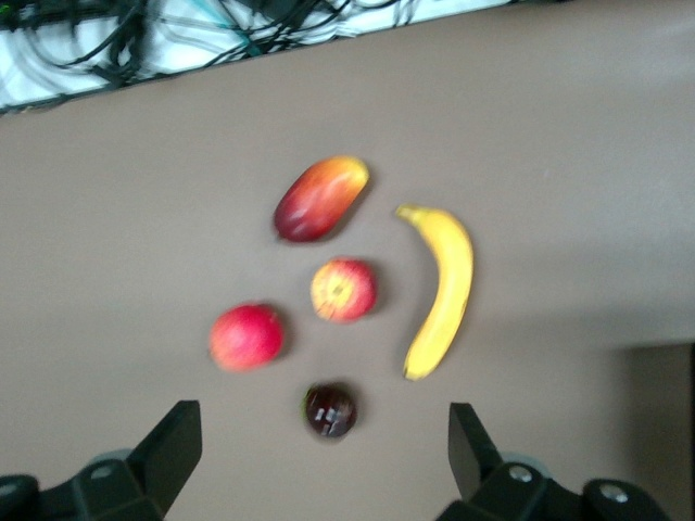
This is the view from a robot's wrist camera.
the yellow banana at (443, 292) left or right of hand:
right
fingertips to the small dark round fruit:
30.1 centimeters
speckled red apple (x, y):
(342, 290)
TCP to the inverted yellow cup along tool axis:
not found
